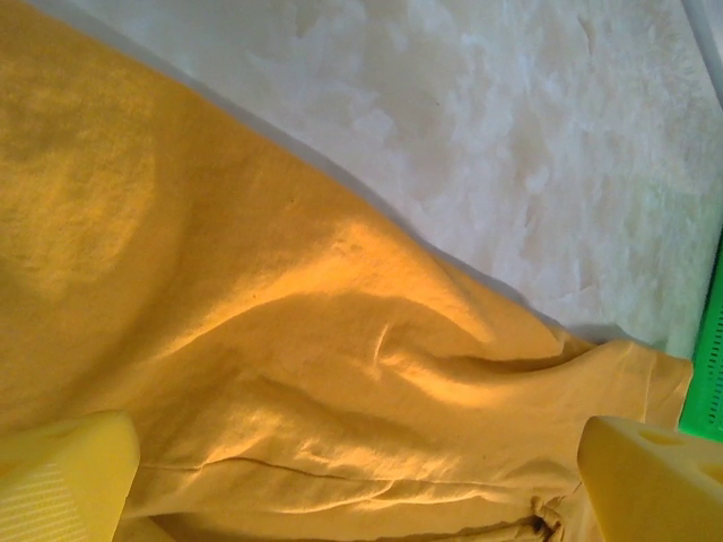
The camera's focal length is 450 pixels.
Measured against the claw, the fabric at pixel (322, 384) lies left.
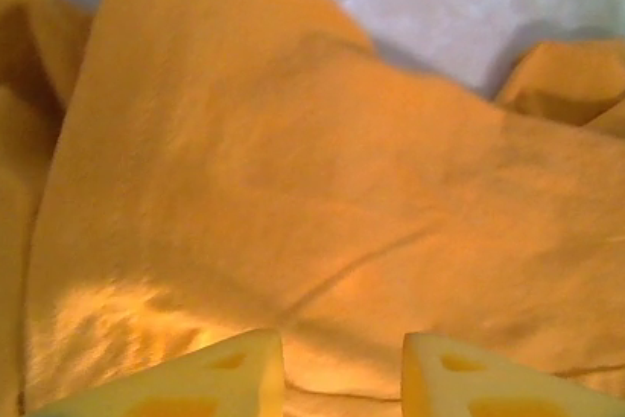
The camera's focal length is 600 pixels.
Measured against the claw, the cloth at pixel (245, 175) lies left.
